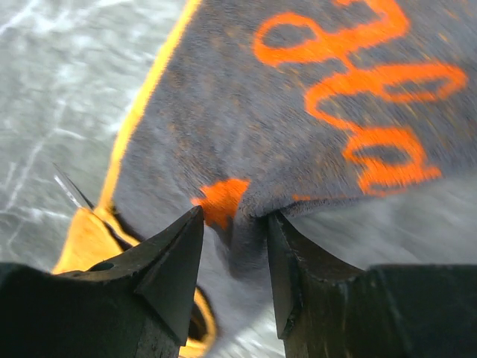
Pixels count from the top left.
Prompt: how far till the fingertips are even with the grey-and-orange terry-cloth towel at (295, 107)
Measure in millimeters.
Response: 23 mm

